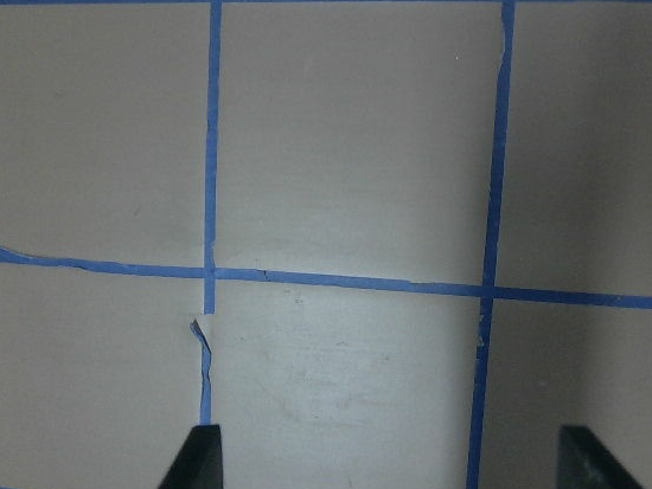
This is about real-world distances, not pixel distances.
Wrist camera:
Prompt: Find the distance between the point at [195, 464] and the point at [350, 83].
Response: 38.0 centimetres

Prompt: How much distance separates the camera from the point at [474, 46]?
Response: 43.4 centimetres

Prompt: What depth would a depth sensor at the camera report for the point at [377, 446]?
Response: 48.4 centimetres

Prompt: Need depth of the point at [259, 147] from the camera.
Response: 47.5 centimetres

Prompt: Compute the depth of the point at [570, 288] in camera coordinates.
Response: 44.0 centimetres

